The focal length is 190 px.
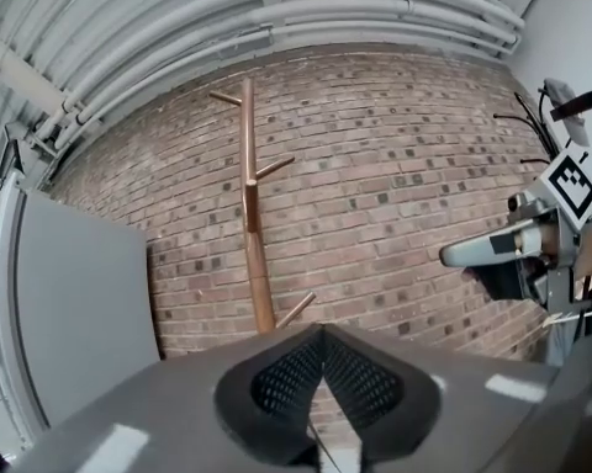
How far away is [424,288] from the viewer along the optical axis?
535mm

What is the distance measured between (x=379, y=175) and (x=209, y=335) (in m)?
0.888

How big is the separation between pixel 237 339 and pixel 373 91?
4.009 feet

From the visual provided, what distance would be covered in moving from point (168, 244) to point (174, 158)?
0.428 m

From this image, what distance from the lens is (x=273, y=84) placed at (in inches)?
31.90

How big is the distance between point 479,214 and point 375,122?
23.19 inches

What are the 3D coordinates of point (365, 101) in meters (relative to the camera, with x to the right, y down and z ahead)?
(0.302, -0.629, 0.702)

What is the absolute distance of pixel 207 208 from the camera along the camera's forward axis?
73.0 centimetres

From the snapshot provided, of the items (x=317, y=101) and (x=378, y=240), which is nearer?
(x=378, y=240)

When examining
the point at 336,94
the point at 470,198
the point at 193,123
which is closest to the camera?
the point at 470,198

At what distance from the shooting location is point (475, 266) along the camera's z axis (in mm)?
137

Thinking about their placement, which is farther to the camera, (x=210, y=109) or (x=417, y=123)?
(x=210, y=109)

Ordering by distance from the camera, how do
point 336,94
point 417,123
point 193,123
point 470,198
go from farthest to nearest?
point 193,123 > point 336,94 > point 417,123 > point 470,198

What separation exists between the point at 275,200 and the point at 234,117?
0.505 meters

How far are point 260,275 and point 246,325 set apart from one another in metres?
0.432

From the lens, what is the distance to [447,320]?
0.497 meters

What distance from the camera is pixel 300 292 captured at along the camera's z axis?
61.1 cm

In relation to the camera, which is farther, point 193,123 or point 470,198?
point 193,123

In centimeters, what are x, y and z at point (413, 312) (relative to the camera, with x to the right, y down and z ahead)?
(39.6, 26.5, 52.9)

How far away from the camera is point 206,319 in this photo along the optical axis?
654 millimetres

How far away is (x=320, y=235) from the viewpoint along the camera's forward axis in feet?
2.071

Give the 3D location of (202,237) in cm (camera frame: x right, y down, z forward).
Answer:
(-36.9, 0.2, 71.2)

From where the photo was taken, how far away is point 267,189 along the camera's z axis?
2.284ft
